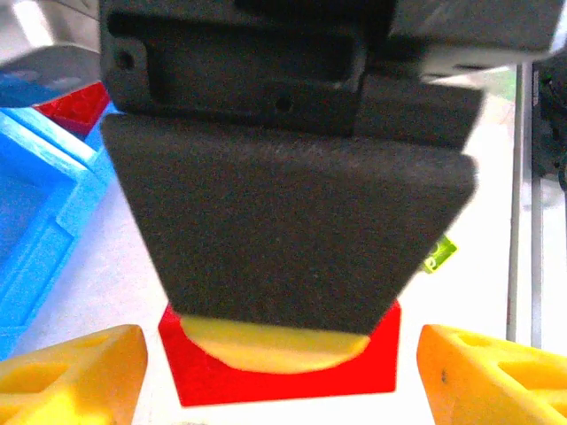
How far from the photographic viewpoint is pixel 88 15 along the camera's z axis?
0.287ft

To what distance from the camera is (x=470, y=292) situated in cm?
27.5

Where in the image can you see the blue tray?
(35, 212)

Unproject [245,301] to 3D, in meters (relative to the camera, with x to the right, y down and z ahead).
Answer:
(-0.006, 0.015, 0.060)

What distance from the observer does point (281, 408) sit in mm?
239

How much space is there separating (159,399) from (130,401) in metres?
0.179

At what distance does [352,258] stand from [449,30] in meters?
0.033

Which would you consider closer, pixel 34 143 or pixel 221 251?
pixel 221 251

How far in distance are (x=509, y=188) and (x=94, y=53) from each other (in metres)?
0.338

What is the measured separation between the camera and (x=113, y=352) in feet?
0.253

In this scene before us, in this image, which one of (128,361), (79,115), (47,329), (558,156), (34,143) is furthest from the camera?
(558,156)

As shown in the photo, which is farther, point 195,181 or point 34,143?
point 34,143

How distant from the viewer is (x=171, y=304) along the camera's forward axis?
0.062 m

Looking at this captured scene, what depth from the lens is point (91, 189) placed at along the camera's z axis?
249mm

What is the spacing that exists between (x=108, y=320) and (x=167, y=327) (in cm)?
19.1

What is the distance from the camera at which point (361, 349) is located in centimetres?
6.5

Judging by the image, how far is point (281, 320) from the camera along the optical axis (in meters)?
0.062

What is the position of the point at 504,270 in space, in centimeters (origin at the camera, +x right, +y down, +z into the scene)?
(18.6, 4.7, 28.3)
